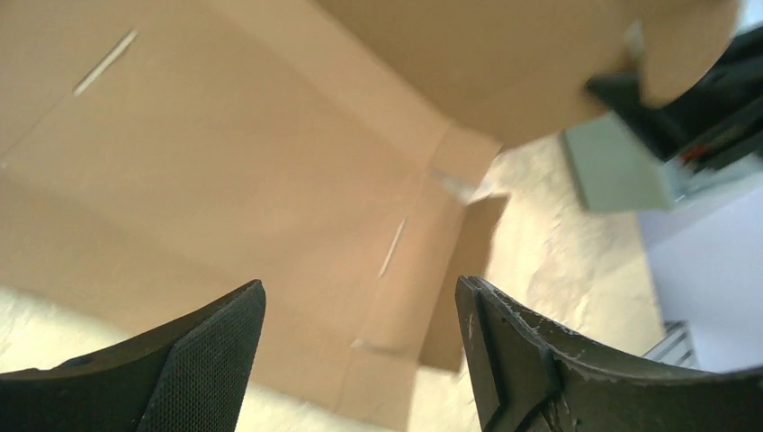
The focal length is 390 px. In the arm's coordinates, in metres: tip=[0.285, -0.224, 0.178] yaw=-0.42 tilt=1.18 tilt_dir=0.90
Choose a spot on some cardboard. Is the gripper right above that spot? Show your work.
Cardboard: at (245, 157)
Going straight down, the gripper lands at: (256, 301)
Offset right in the image ≈ -0.021 m
Offset up in the image ≈ 0.108 m
Image right, in the arm's axes = (cos(yaw), sin(yaw)) = (cos(-0.42), sin(-0.42)) = (0.913, -0.408)
Image up, in the arm's axes = (-sin(yaw), cos(yaw)) = (0.408, 0.913)
Move = offset right * image right + offset up * image up = -0.021 * (0.913, -0.408) + 0.108 * (0.408, 0.913) = (0.025, 0.107) m
New position = tip + move = (0.285, -0.224) + (0.025, 0.107) = (0.310, -0.117) m
Length of the move = sqrt(0.025^2 + 0.107^2) = 0.110 m
Lined up (within 0.02 m)? 0.110 >= 0.02, so no
